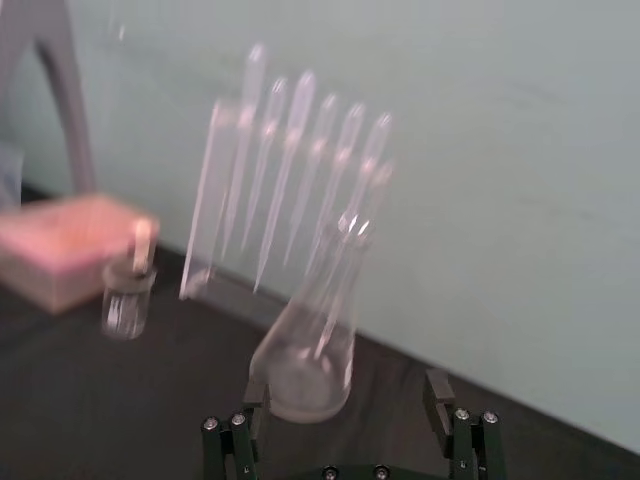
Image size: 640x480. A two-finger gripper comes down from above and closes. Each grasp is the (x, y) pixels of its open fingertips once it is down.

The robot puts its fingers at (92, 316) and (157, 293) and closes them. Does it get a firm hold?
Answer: Yes

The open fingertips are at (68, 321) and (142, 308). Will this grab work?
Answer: No

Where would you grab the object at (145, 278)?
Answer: [[86, 303], [163, 305]]

